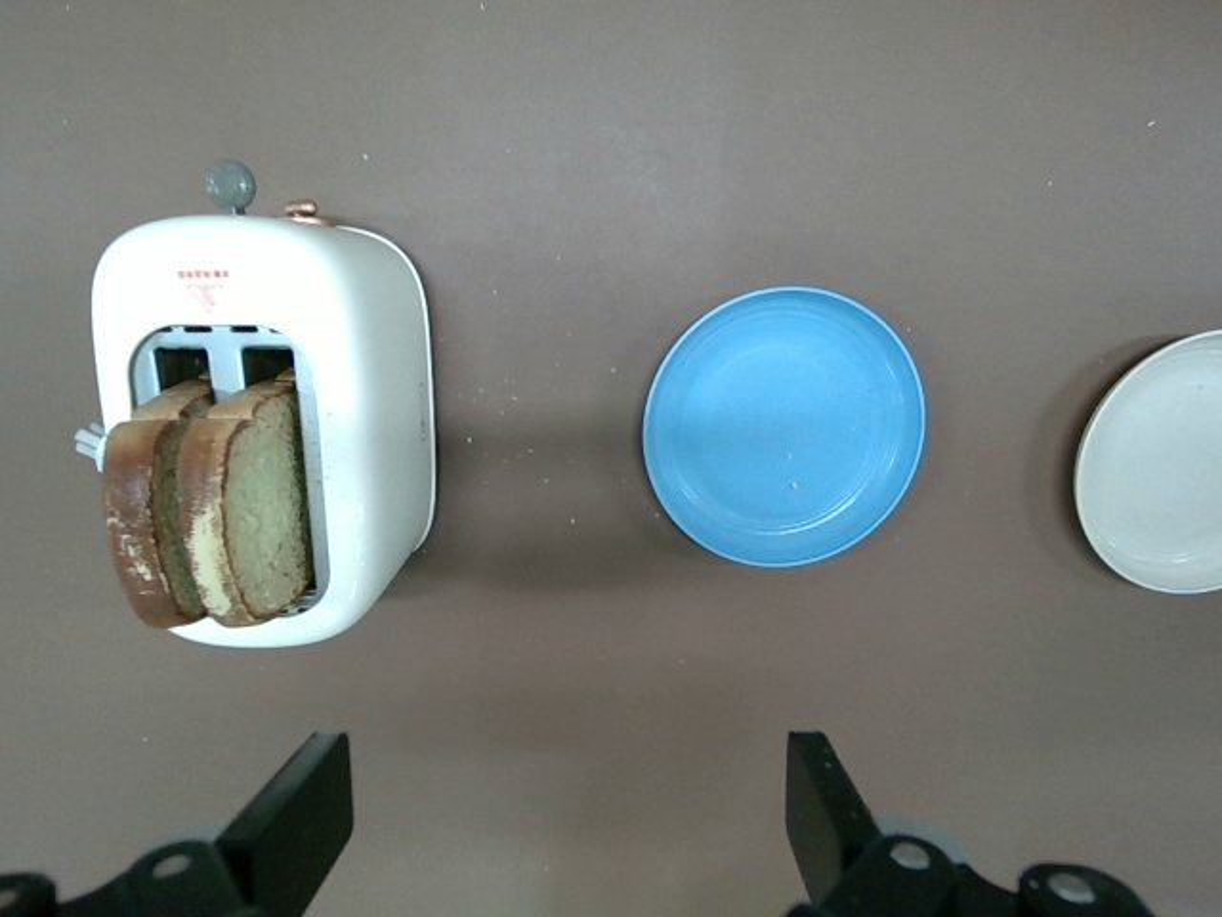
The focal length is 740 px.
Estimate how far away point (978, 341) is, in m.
0.529
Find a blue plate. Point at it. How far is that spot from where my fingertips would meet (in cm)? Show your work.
Where the fingertips would meet: at (570, 746), depth ≈ 16.4 cm
Blue plate: at (787, 402), depth ≈ 53.0 cm
Ahead = object depth - fingertip depth = 53.0 - 16.4 = 36.6 cm
Right of the fingertips ≈ 13.2 cm
Down from the fingertips ≈ -10.8 cm
Distance = √(ahead² + right² + down²) = √(36.6² + 13.2² + (-10.8)²) = 40.4 cm
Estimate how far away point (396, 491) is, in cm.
42.0
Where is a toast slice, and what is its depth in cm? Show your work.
Position in the image: (142, 447)
Opposite edges: (150, 623), (158, 396)
Size in pixels = √((158 - 150)² + (623 - 396)²) = 227 px
Physical size ≈ 10.2 cm
Depth = focal length × physical size / size in pixels = 740 × 10.2 / 227 = 33.3 cm
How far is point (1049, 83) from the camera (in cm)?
48.9
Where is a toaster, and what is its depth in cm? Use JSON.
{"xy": [235, 297], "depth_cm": 34.7}
